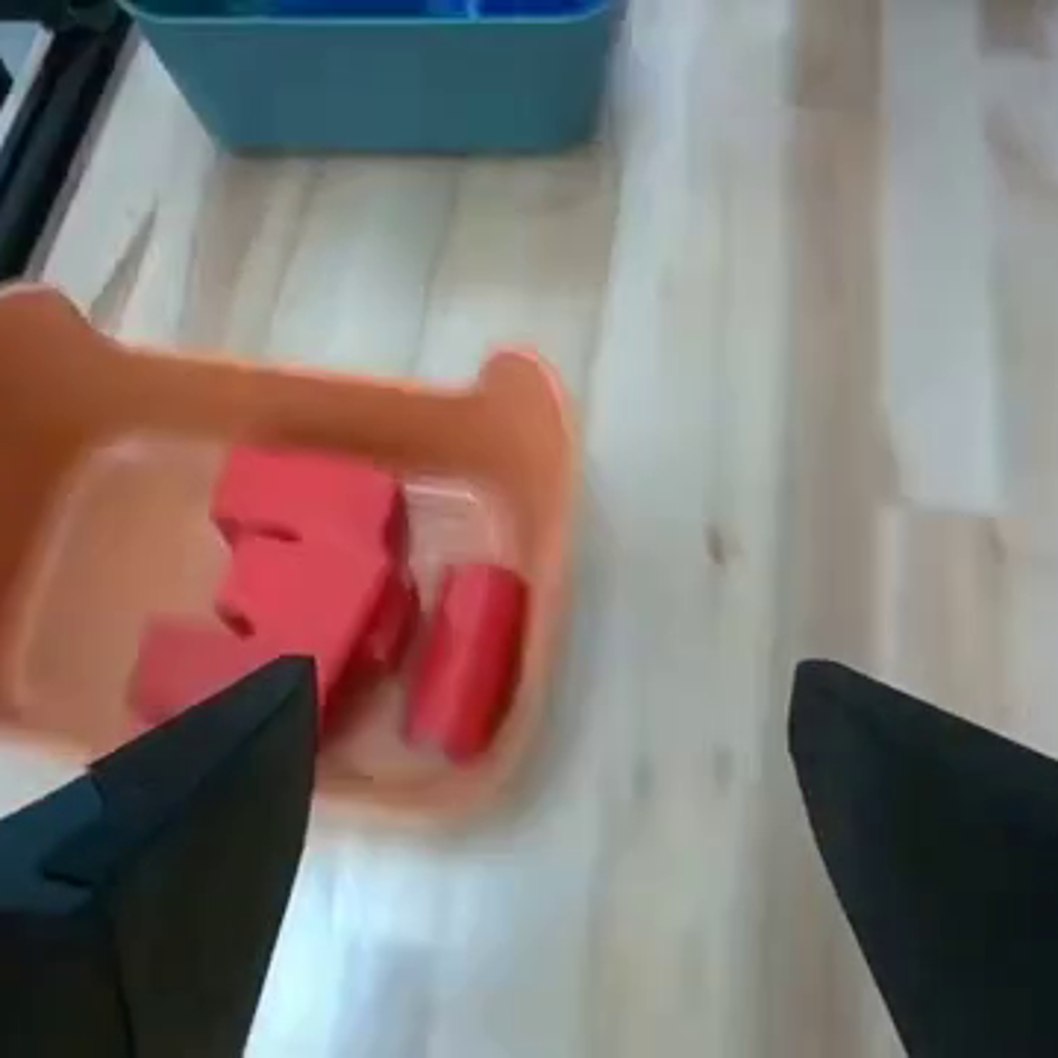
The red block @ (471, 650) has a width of 3.0cm.
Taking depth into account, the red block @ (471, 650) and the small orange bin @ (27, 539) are 17.1cm apart.
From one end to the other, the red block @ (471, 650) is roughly 6.1cm.
